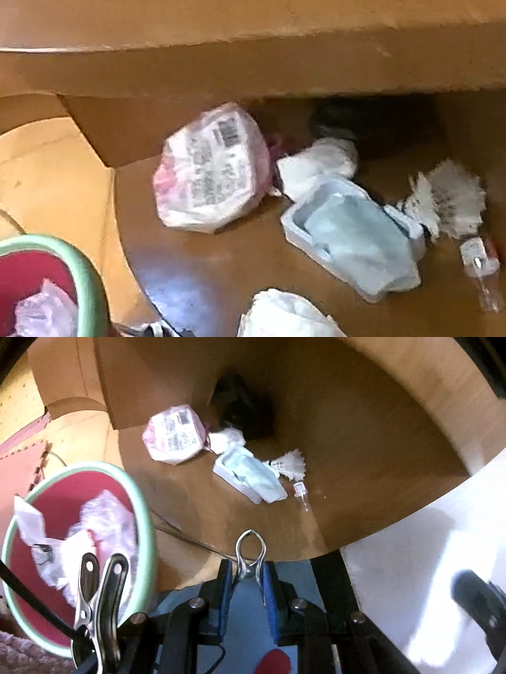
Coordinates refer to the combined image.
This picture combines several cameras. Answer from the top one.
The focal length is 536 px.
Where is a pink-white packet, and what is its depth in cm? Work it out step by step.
Position in the image: (210, 167)
Opposite edges: (155, 202), (265, 141)
Apparent size = sqrt((265 - 155)^2 + (202 - 141)^2) = 126 px
Actual size: about 13.2 cm
Distance = focal length * actual size / apparent size = 536 * 13.2 / 126 = 56.2 cm
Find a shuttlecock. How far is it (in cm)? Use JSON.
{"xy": [451, 193], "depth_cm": 42.2}
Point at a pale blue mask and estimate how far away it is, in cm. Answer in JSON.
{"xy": [359, 241], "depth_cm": 43.4}
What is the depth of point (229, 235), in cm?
53.9
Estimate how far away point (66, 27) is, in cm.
16.7
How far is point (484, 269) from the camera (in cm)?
41.9
